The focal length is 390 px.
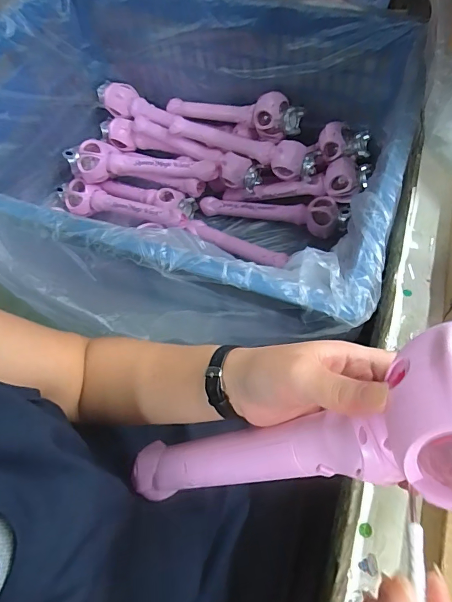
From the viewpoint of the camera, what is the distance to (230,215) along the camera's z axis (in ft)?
3.171

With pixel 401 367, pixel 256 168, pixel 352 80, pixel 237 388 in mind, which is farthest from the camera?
pixel 256 168

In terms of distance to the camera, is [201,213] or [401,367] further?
[201,213]

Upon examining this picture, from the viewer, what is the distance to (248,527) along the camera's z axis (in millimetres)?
457

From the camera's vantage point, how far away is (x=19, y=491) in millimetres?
232

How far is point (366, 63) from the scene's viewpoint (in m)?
0.736

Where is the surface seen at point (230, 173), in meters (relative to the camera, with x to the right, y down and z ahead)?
(0.012, -0.297, 0.883)

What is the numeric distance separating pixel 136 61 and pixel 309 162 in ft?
1.604

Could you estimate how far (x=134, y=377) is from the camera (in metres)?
0.336

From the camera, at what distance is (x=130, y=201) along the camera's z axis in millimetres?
933

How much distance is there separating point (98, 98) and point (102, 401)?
0.919 metres

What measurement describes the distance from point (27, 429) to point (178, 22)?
851 millimetres

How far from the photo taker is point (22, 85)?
0.805m

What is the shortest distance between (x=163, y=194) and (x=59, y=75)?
1.141 ft

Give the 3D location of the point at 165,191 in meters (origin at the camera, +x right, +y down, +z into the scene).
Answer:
(-0.142, -0.266, 0.938)

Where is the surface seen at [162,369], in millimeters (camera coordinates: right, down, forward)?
(-49, 53, 325)

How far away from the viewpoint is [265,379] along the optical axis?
9.72 inches

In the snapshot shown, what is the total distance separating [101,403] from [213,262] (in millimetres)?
186

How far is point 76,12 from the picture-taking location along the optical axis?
34.03 inches

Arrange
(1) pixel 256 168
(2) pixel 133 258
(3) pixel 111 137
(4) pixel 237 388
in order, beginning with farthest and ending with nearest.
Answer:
(3) pixel 111 137
(1) pixel 256 168
(2) pixel 133 258
(4) pixel 237 388

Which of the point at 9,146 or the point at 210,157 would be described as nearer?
the point at 9,146
